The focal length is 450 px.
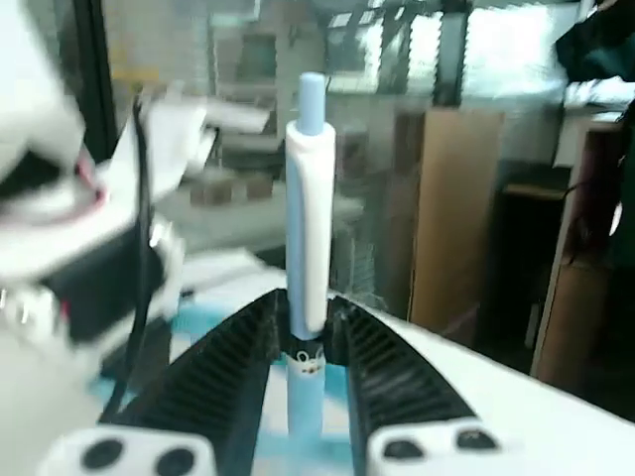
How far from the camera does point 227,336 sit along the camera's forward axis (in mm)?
109

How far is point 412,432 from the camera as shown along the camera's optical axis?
3.09 inches

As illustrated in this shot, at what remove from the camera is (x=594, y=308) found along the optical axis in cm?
119.6

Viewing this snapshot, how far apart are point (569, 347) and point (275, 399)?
112.5cm

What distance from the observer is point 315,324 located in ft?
0.419

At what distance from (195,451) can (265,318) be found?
4.6 cm

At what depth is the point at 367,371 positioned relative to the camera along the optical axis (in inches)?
3.83

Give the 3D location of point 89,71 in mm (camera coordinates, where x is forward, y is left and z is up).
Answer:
(658, 347, 244)

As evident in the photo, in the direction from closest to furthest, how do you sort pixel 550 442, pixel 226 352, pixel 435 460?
pixel 435 460, pixel 226 352, pixel 550 442

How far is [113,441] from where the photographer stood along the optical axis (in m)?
0.074

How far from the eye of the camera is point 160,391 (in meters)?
0.090

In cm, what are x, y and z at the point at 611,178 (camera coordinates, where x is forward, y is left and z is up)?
(116.4, -73.8, 15.7)

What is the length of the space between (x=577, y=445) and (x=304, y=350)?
349mm

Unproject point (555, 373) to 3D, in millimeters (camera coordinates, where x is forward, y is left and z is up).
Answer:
(1280, -650, -385)

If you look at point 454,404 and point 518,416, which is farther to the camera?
point 518,416

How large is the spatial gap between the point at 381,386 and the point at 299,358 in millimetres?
45

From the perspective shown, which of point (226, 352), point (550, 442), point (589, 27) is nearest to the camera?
point (226, 352)

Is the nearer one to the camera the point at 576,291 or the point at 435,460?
the point at 435,460

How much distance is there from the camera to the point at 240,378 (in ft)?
0.314

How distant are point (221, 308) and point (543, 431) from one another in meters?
0.368

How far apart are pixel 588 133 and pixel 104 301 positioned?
1.263 m

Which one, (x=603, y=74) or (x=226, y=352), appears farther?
(x=603, y=74)

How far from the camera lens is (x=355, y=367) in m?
0.099
